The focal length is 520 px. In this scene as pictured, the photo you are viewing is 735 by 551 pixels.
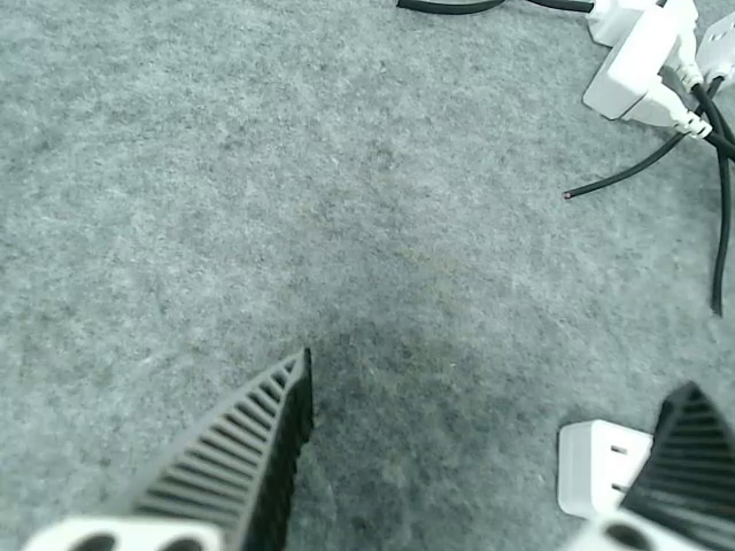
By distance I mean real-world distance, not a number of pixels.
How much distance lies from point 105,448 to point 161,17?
16.8 centimetres

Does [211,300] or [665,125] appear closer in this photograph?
[211,300]

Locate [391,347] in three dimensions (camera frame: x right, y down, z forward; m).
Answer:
(0.009, 0.025, 0.181)

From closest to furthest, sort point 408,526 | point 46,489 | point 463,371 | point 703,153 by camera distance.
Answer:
point 46,489, point 408,526, point 463,371, point 703,153

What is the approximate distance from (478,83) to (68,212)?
18.7cm

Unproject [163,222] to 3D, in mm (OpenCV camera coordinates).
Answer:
(-68, -19, 176)

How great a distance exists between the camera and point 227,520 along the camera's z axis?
77mm

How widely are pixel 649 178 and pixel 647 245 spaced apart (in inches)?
1.63

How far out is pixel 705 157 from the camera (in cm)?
27.7

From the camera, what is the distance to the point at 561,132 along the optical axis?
0.253m

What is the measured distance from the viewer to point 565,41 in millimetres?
285

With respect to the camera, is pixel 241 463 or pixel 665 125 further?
pixel 665 125

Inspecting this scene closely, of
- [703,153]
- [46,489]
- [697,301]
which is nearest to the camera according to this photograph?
[46,489]

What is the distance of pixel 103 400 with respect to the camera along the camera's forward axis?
14.9 centimetres

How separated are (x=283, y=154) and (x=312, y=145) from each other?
0.045ft

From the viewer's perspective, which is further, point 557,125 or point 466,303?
point 557,125

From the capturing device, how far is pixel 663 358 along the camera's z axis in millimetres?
214

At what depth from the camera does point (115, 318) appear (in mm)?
159

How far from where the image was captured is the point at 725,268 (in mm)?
247

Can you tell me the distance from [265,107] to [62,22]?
8.1 cm

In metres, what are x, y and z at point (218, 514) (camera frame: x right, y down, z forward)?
(-0.022, 0.036, 0.078)

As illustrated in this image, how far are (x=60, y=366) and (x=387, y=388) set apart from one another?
99 millimetres

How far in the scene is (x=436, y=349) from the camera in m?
0.186
